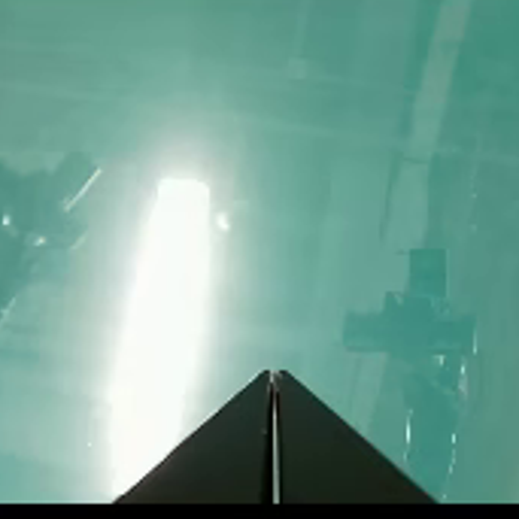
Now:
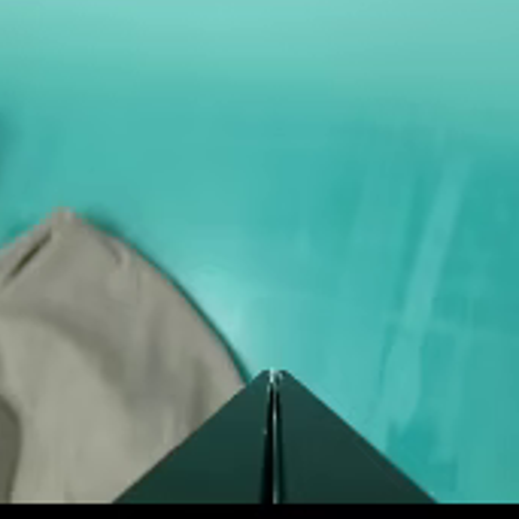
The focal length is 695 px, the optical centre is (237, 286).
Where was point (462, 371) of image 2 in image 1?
[470, 192]
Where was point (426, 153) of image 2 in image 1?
out of view
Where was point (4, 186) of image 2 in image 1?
out of view
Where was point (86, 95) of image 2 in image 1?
out of view
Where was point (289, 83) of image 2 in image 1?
out of view
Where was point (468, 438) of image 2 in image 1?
[476, 274]
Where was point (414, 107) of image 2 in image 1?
out of view
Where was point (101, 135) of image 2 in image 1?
out of view
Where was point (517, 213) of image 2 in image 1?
out of view
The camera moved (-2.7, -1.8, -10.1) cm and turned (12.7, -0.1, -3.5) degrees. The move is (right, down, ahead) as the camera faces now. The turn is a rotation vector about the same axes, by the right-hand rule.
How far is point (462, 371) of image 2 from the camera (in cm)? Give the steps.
In image 1: (470, 192)
Lens distortion: small
Corrected for the turn = (470, 192) rotated by (-12.7, 0.1, 3.5) degrees = (471, 361)
Shift in y = 361 - 371 = -10 px
Pixels from centre = 361 - 286 = 75 px
Depth = (focal length * move down - pixels from centre * move ahead) / shift = (695 * (-1.8) - 75 * (-10.1)) / (-10) = (-1251 - (-757.5)) / (-10) = -493.5 / (-10) = 49.4 cm
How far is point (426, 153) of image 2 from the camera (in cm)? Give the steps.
In image 1: out of view, so can't triangulate
Depth by eye: about 53.9 cm
